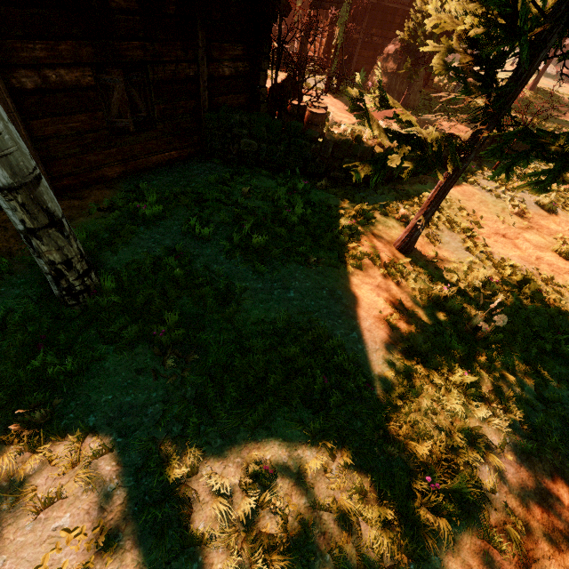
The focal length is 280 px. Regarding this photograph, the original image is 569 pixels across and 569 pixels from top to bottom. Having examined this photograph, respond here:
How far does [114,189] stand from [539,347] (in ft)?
30.5

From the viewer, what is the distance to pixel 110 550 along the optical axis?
8.48ft

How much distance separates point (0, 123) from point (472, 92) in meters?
6.34

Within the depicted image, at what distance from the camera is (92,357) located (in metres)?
3.73

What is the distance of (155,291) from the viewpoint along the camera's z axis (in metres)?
4.55

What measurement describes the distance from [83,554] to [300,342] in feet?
10.2

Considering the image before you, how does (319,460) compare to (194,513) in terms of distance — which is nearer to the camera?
(194,513)

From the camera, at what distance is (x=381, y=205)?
25.5 ft

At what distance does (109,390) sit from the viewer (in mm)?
3516

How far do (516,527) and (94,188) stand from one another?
9076 millimetres

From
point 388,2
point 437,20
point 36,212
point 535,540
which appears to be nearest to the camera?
point 36,212

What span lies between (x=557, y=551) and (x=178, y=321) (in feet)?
18.1

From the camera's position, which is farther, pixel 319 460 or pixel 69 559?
pixel 319 460

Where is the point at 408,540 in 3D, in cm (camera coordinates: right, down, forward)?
(135, 278, 309)

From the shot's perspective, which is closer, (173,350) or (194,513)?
(194,513)

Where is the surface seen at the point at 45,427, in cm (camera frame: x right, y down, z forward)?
(-265, 158, 316)

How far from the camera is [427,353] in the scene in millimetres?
4711

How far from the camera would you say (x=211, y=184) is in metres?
7.17

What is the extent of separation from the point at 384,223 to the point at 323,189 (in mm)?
1899

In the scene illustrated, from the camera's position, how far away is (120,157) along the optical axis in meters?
6.49

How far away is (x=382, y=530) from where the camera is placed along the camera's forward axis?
310 centimetres

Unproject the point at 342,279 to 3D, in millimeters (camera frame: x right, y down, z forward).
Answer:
(1131, -95, 5523)

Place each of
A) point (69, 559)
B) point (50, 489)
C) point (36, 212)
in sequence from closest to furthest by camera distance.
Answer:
point (69, 559), point (50, 489), point (36, 212)
